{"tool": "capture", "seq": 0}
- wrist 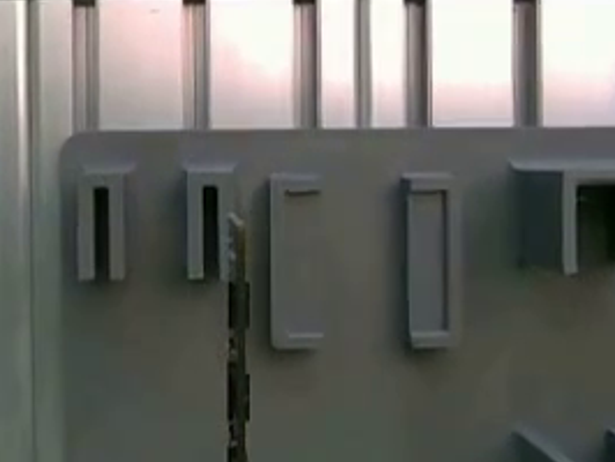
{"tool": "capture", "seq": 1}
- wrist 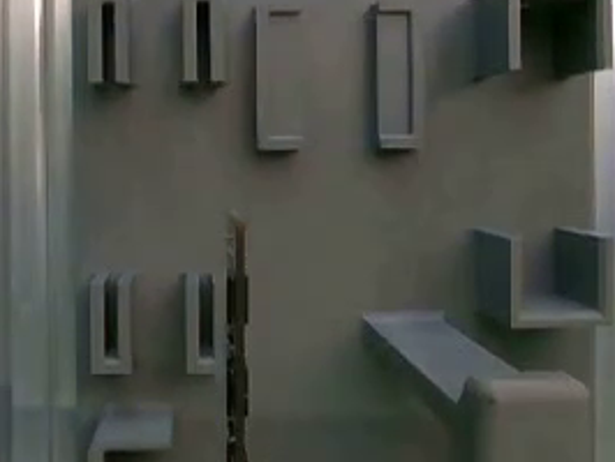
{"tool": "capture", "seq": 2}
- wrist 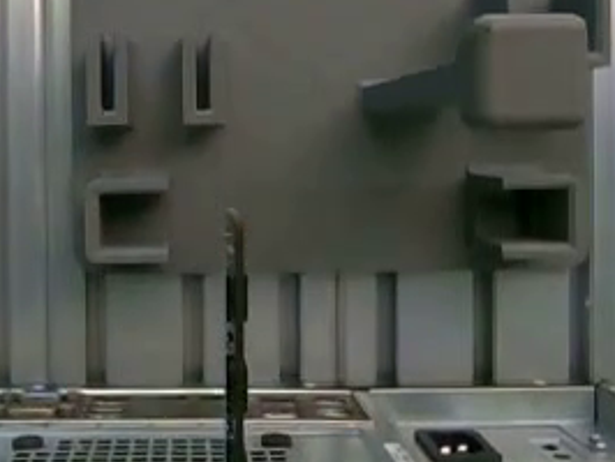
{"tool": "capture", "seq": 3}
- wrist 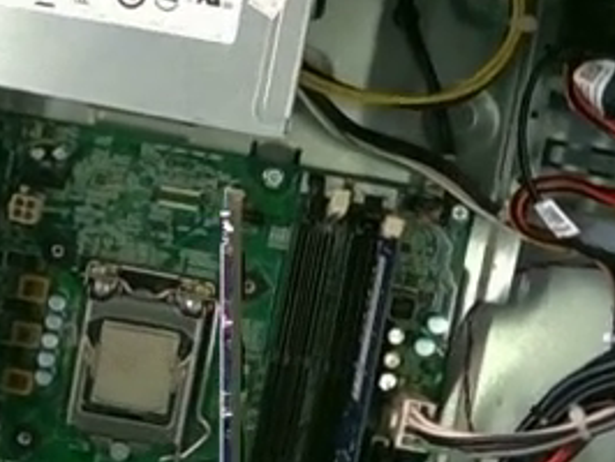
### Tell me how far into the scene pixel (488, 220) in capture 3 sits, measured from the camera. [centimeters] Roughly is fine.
Estimated at 36 centimetres.

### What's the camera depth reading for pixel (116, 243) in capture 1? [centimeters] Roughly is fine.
It's about 36 centimetres away.

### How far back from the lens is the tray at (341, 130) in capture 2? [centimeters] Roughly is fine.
37 centimetres or so.

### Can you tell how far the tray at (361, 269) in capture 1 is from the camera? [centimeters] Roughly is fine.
Maybe 37 centimetres.

